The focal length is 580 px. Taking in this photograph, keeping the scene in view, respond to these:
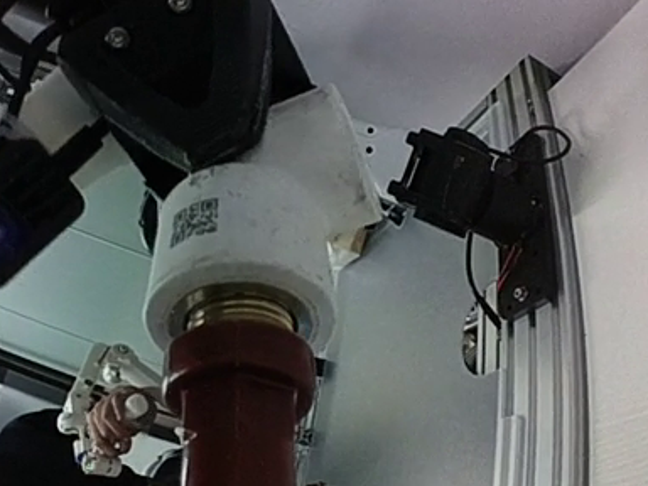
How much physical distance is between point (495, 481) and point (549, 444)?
0.221 feet

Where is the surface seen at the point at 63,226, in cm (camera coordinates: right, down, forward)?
(-9.1, -0.5, 19.0)

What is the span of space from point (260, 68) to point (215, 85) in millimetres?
12

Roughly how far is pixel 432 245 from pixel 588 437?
380mm

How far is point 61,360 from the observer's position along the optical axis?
2.912 meters

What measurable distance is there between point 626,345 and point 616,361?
0.051 ft

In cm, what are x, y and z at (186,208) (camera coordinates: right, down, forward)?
(-2.7, -0.7, 11.0)

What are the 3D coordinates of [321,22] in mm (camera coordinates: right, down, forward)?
(2, -249, 630)

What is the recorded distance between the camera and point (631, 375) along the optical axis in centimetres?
40.0

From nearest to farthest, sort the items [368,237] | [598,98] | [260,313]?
1. [260,313]
2. [598,98]
3. [368,237]

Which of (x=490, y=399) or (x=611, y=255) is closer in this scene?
(x=611, y=255)

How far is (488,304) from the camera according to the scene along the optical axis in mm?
589

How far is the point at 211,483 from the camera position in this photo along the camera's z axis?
0.084m

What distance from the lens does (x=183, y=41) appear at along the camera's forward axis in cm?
15.3

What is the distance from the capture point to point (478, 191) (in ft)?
1.641

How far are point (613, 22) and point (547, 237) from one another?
0.259 meters

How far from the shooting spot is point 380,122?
74.8 cm

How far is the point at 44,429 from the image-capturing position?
100.5 centimetres

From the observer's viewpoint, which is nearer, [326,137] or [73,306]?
[326,137]

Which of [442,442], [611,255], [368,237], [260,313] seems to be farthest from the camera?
[368,237]

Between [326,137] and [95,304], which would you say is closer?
[326,137]

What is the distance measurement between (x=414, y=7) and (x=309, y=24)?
122 mm

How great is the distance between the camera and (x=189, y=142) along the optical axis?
124 millimetres
